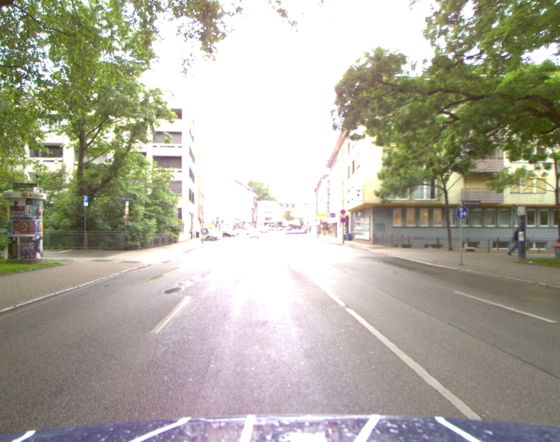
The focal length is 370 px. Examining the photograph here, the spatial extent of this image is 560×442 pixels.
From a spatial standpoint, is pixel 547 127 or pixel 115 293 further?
pixel 547 127

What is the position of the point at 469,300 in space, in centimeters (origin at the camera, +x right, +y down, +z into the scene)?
(444, 189, 906)

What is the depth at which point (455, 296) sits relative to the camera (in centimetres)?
947

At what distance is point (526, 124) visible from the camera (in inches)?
732

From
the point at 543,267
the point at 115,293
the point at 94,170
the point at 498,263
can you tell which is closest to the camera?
the point at 115,293

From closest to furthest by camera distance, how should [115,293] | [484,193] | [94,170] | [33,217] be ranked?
[115,293] < [33,217] < [94,170] < [484,193]

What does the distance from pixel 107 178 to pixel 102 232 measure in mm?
3940

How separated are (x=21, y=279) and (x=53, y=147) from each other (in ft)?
112

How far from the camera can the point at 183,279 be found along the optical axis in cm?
1190

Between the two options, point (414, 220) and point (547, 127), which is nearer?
point (547, 127)

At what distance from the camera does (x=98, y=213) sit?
22625mm

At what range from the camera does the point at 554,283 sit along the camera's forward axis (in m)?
11.7

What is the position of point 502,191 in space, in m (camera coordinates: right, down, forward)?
(16.89, -2.24, 29.78)

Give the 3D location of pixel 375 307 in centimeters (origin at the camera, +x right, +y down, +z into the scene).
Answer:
(195, 180, 780)

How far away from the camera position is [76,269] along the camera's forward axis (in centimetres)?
1361

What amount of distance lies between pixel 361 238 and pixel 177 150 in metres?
24.8

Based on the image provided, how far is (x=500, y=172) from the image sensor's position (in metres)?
35.5

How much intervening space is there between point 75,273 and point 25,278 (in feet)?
5.53

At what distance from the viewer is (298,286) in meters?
10.5

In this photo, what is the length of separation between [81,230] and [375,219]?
2508 centimetres

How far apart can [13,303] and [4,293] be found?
4.80 ft

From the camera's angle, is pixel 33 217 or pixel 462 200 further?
pixel 462 200

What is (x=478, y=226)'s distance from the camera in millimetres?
36617
